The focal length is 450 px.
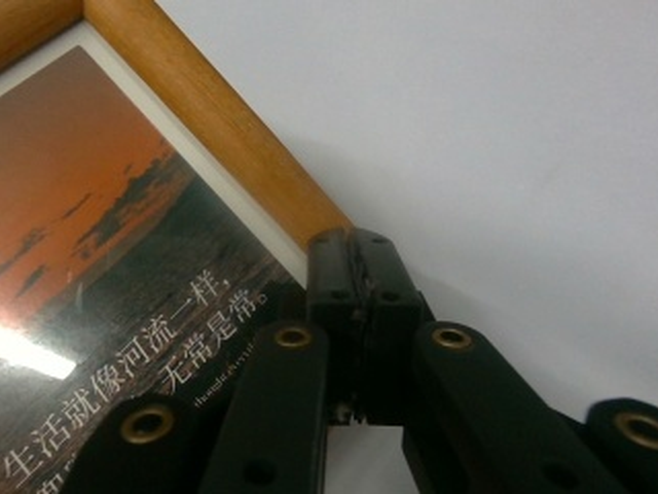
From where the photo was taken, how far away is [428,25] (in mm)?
202

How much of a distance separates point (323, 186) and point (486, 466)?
0.398 feet

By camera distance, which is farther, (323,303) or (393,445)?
(393,445)

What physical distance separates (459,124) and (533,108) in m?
0.028

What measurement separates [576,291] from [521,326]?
0.80 inches

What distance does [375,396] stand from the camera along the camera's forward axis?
7.8 cm

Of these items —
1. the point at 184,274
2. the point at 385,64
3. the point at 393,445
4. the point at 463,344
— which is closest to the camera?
the point at 463,344

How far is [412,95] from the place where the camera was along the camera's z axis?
181mm

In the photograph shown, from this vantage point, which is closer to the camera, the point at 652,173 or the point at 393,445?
the point at 393,445

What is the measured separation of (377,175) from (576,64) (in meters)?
0.095

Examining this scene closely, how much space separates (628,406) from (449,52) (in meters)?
0.167

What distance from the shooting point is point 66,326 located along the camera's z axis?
8.5 centimetres

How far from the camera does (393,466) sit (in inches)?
4.48

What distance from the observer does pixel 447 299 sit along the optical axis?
13.5cm

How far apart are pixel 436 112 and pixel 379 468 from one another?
0.417 feet

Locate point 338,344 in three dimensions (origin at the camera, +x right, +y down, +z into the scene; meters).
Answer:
(0.001, 0.017, 0.078)

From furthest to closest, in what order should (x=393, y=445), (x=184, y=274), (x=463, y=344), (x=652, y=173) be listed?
1. (x=652, y=173)
2. (x=393, y=445)
3. (x=184, y=274)
4. (x=463, y=344)

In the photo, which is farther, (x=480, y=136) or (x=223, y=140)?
(x=480, y=136)

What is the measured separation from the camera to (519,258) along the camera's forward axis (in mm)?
140

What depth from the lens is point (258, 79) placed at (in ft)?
0.638

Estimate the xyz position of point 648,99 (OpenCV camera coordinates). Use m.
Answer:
(0.116, -0.053, 0.168)

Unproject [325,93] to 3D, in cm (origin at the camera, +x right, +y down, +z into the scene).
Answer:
(-0.2, -6.4, 18.6)

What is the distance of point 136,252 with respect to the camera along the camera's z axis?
0.091 m
